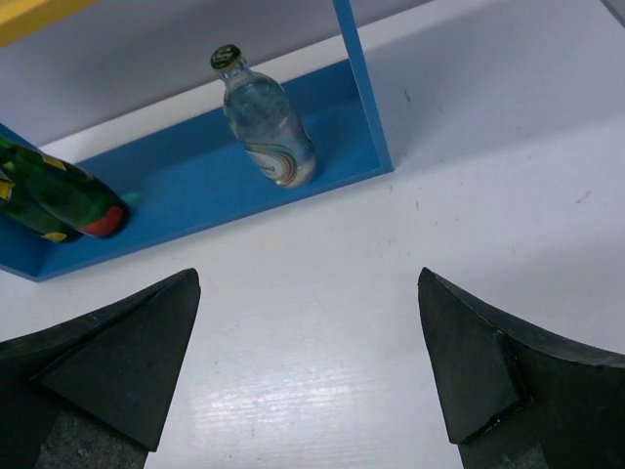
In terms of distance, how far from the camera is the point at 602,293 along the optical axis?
0.31 m

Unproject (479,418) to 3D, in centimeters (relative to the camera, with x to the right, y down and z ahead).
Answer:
(3.7, 4.4, 8.9)

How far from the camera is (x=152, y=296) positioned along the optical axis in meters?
0.11

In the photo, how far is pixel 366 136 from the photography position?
451 mm

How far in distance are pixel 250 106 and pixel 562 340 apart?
0.32 m

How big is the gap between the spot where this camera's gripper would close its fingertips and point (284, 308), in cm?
25.4

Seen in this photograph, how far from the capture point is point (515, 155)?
0.39 meters

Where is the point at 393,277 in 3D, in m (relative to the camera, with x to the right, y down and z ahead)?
(0.071, 0.044, 0.373)

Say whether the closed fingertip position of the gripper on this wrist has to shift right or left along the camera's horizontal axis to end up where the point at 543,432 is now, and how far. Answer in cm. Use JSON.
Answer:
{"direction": "right", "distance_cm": 4.3}

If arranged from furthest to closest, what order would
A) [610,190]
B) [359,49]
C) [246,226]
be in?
[246,226]
[610,190]
[359,49]

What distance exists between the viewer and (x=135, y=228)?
0.51 metres

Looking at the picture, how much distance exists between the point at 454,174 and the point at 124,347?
1.223 ft

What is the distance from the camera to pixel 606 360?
6.4cm

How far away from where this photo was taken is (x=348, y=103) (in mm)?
486

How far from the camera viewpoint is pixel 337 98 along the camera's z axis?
0.50m

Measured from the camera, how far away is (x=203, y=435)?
1.185 feet

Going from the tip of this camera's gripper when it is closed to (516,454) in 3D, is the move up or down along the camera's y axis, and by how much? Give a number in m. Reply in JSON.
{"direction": "down", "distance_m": 0.026}

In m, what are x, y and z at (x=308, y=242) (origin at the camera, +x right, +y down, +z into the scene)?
(-0.013, 0.011, 0.422)

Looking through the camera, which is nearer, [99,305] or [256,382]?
[256,382]

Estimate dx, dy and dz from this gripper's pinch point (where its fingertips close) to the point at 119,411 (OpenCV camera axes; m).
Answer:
(-0.044, 0.026, -0.056)

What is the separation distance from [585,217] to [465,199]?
104 millimetres

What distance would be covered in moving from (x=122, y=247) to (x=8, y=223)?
0.16m

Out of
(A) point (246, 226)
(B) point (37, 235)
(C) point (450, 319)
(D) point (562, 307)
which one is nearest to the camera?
(C) point (450, 319)

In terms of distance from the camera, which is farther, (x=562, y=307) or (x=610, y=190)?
(x=610, y=190)

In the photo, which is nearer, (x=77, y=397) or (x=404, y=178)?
(x=77, y=397)

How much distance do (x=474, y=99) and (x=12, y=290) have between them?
0.67 metres

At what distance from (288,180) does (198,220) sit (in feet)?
0.44
